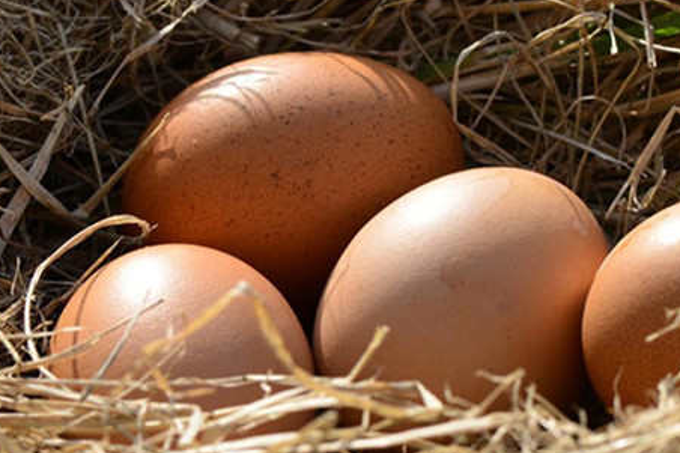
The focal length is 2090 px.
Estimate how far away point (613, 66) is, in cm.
37.5
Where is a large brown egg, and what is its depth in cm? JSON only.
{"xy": [289, 161], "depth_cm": 34.3}
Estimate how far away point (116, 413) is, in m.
0.294
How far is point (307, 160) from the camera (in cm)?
34.3
